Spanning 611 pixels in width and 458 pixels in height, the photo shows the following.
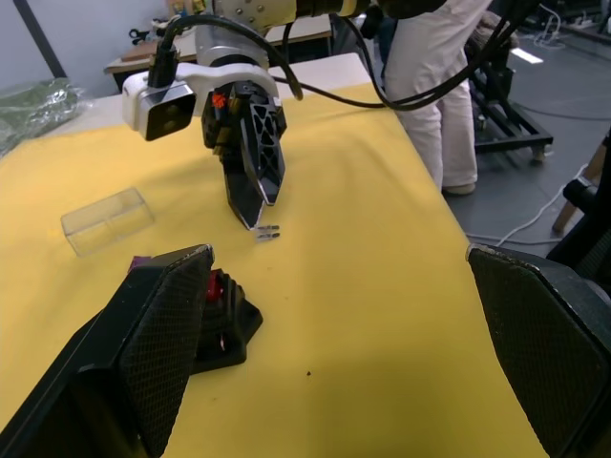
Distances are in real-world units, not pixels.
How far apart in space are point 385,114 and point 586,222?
1.132ft

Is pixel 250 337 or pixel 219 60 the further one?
pixel 219 60

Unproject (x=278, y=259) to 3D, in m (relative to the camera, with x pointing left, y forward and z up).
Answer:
(0.020, 0.258, -0.019)

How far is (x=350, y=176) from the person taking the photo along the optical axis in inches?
12.88

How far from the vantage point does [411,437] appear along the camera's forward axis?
152 millimetres

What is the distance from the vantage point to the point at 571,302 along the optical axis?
66 mm

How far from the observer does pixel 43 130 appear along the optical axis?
0.61m

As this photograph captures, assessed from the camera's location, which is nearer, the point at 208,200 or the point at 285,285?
the point at 285,285

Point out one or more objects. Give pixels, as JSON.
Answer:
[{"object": "person", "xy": [429, 85]}]

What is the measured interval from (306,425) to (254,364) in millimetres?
43

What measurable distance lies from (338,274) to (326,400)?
0.08 meters

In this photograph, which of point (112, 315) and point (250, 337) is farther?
point (250, 337)

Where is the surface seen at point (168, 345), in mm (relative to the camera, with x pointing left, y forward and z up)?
(27, 72, -22)

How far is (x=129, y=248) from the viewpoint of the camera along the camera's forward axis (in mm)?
299

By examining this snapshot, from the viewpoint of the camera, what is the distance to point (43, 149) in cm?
53.7

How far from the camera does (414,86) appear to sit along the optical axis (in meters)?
1.03

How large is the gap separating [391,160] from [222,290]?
0.20 m

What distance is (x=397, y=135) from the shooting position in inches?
14.69
